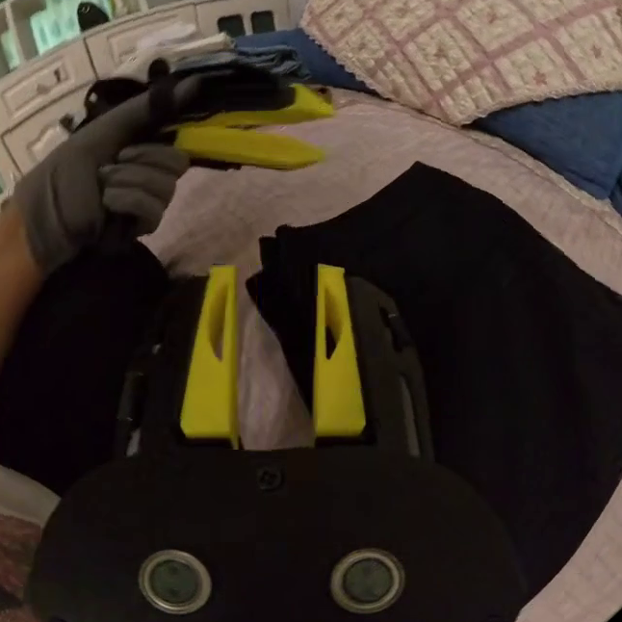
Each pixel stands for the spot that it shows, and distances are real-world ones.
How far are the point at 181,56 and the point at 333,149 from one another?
15.83 inches

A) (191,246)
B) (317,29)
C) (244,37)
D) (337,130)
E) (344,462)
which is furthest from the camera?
(244,37)

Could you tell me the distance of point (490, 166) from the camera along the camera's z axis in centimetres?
37.5

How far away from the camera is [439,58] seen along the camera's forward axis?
15.39 inches

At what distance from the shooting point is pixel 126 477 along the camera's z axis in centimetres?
4.5

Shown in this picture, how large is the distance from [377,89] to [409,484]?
2.646 feet

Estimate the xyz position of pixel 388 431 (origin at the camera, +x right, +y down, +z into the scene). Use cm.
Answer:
(2.0, 3.0, 6.4)

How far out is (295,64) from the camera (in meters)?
0.486

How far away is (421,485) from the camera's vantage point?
5.0cm

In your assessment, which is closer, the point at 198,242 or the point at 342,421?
the point at 342,421

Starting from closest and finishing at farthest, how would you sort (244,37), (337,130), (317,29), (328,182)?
(328,182), (337,130), (317,29), (244,37)

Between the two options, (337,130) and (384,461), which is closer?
(384,461)

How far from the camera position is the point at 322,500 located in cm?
4.7

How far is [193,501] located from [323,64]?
0.951m

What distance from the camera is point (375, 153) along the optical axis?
392 millimetres

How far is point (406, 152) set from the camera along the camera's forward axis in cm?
39.5

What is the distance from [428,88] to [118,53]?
48.59 inches

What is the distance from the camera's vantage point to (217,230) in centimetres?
30.7

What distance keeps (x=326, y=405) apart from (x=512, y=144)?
0.676 m

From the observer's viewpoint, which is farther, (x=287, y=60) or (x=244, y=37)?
(x=244, y=37)

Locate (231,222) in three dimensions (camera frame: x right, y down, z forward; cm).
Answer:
(-9.7, -10.7, 31.2)

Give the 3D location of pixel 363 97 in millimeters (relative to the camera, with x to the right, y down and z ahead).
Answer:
(160, -570, 588)

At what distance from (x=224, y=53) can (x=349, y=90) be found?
1.295ft
